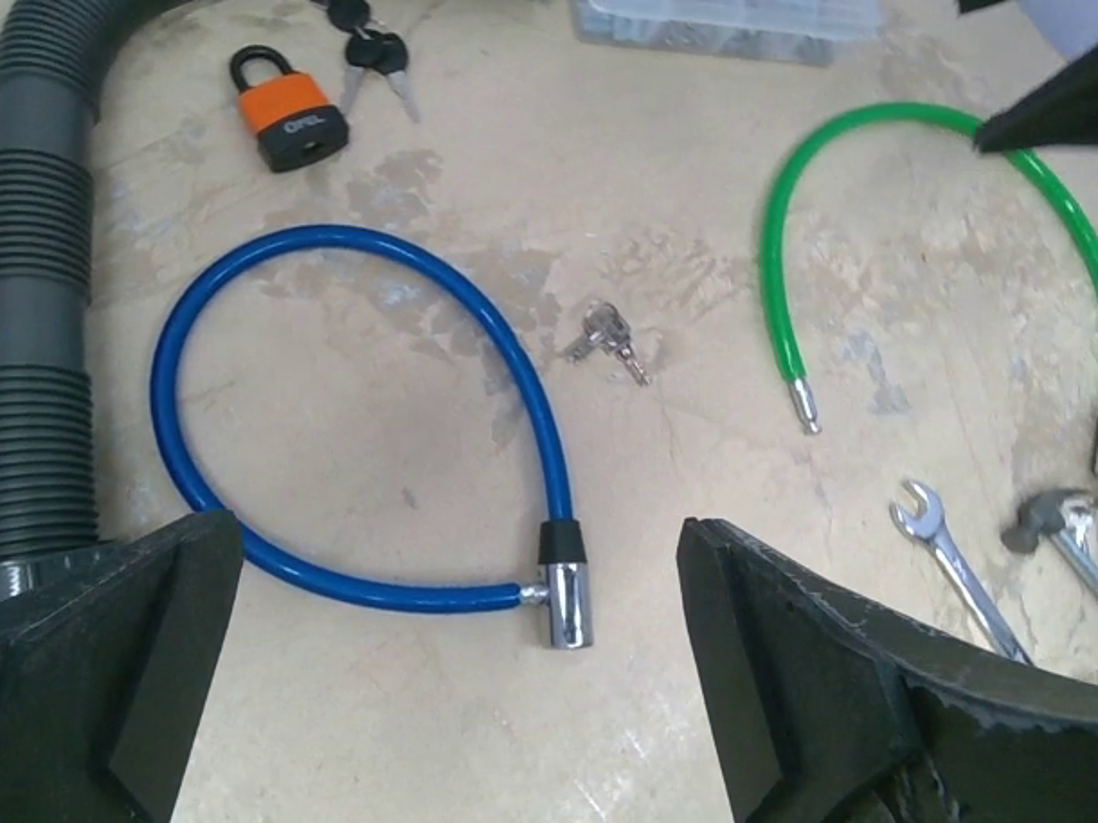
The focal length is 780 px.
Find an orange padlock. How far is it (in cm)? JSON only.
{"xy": [297, 125], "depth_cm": 39.3}
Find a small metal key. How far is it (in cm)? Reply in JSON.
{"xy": [605, 328], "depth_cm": 43.3}
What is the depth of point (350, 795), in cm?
34.1
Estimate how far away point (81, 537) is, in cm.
30.6
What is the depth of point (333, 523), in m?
0.370
